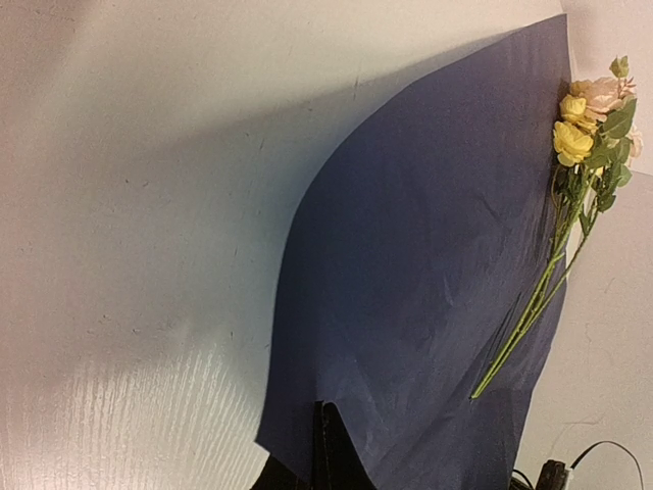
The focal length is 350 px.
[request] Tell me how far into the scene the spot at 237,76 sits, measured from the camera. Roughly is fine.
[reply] 9 cm
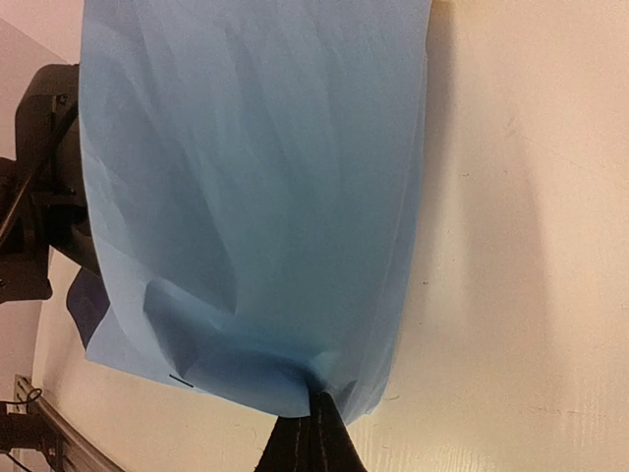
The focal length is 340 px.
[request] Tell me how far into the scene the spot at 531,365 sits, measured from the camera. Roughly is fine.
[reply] 15 cm
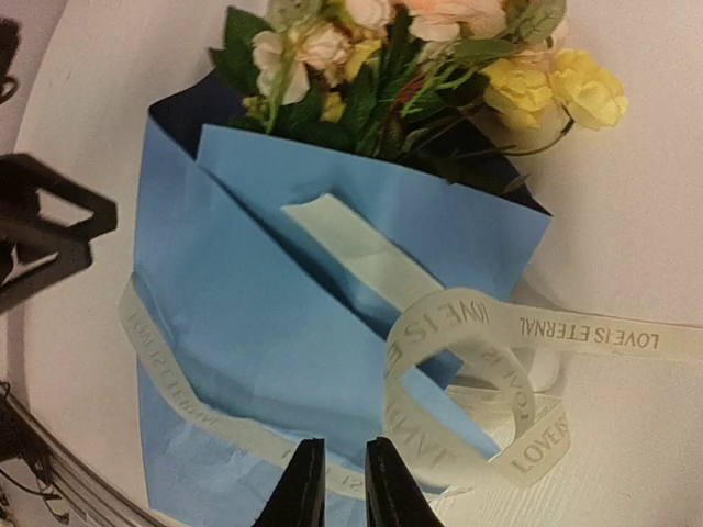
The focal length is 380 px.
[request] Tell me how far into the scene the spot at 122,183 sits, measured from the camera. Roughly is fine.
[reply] 34 cm
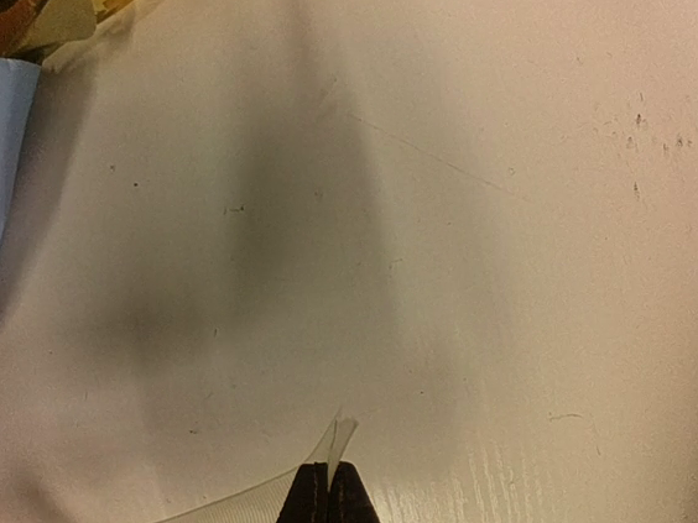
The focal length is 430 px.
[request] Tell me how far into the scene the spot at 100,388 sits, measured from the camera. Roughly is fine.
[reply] 13 cm
